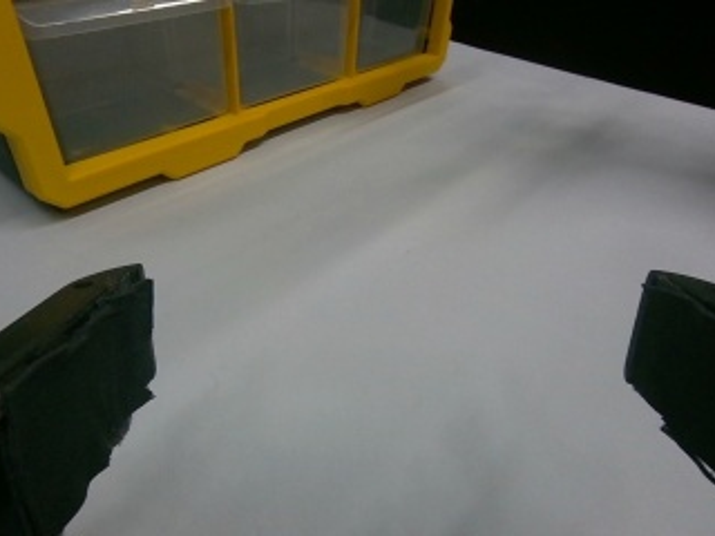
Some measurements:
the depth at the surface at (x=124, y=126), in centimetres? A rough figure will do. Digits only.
27
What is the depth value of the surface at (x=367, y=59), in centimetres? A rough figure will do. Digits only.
41
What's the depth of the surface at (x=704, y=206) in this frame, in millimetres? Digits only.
332
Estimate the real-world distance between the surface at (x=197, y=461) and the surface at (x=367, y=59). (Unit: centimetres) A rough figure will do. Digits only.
36
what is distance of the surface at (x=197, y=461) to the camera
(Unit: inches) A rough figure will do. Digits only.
6
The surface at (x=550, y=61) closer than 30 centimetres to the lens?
no
